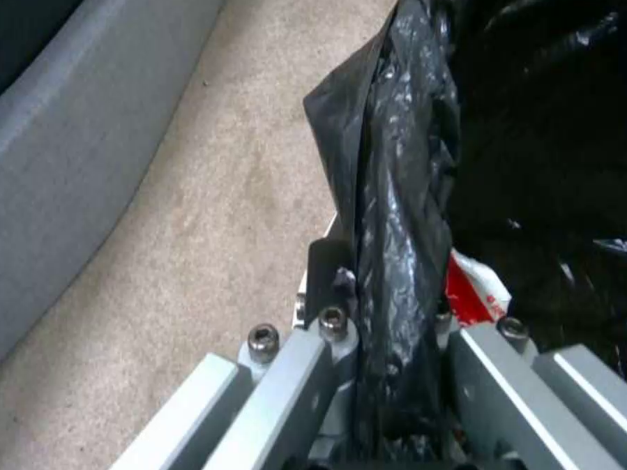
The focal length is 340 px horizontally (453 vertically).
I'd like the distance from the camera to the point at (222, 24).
27.0 in
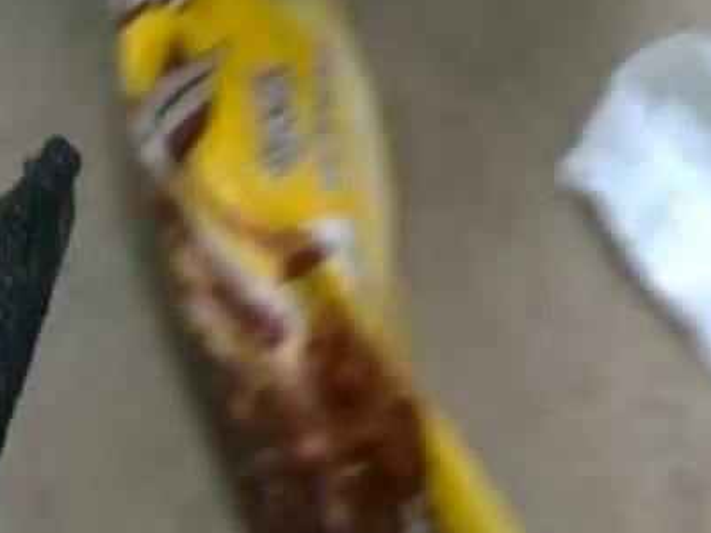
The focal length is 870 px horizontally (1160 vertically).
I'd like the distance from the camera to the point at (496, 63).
10.8 in
